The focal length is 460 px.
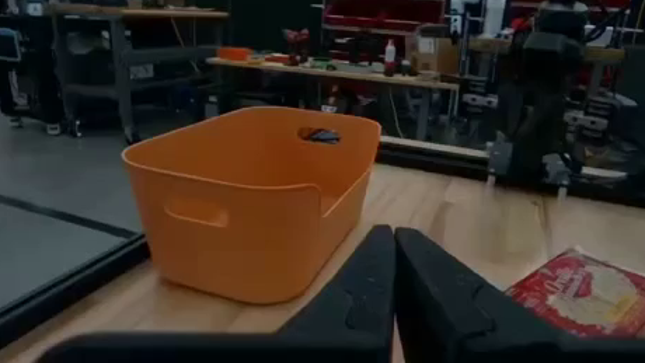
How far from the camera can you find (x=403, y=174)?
2.434 feet

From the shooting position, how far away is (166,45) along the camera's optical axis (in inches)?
148.17

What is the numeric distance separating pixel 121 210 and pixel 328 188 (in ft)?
7.190

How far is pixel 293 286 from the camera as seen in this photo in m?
0.395

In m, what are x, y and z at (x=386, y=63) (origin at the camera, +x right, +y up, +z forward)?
(0.420, 0.769, 2.928)

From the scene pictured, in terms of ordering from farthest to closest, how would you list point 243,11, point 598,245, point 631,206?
point 243,11 → point 631,206 → point 598,245

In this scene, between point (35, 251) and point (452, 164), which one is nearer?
point (452, 164)

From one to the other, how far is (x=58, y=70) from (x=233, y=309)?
154.40 inches

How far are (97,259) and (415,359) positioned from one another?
1.368 feet

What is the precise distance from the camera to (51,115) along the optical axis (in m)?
3.840

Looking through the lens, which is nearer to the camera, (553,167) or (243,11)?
(553,167)

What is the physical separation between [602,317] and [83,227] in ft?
7.922

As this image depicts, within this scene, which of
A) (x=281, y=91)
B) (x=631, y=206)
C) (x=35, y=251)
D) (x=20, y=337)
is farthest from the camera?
(x=281, y=91)

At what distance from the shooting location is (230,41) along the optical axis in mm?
3938

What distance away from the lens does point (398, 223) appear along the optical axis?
56.4 cm

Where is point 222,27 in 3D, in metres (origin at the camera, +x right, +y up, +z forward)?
(-0.840, 1.306, 3.883)

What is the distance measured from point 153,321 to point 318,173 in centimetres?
29.5

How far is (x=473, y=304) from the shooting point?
6.6 centimetres

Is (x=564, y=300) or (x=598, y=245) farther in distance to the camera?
(x=598, y=245)

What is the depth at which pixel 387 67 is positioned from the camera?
9.538 ft

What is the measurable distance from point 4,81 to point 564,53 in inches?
175.78

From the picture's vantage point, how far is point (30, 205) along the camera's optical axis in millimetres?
2528

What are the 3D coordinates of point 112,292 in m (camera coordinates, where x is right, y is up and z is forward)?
(-0.183, -0.097, 0.414)
